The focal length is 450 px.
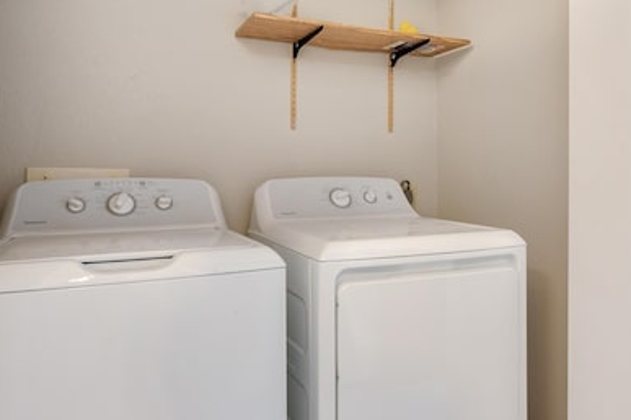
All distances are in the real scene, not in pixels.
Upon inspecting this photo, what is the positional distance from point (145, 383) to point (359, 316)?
527 mm

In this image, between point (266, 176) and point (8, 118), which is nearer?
point (8, 118)

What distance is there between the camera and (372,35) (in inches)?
69.3

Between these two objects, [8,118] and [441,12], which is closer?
[8,118]

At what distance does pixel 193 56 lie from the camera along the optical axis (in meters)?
1.70

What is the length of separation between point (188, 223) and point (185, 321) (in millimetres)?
573

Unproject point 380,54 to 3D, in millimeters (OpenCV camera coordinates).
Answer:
(300, -728, 2049)

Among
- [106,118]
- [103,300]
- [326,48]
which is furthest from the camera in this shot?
[326,48]

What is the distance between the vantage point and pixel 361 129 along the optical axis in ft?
6.68

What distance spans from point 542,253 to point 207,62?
1456 mm

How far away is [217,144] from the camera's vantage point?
5.81 feet

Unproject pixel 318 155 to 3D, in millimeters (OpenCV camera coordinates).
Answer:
(11, -244, 1952)

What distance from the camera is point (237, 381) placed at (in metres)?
1.09

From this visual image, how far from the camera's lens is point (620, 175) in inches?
49.5

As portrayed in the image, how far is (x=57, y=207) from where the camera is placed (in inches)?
54.8

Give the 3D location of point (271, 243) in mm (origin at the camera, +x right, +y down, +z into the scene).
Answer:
(-145, 103, 1464)

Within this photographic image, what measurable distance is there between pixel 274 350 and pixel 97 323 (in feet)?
1.36

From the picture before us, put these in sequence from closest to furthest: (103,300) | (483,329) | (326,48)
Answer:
(103,300)
(483,329)
(326,48)

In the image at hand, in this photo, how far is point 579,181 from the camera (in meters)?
1.37

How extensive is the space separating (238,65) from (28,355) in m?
1.26

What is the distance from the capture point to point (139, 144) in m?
1.65

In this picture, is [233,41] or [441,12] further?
[441,12]

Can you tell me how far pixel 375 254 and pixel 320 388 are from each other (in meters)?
0.36
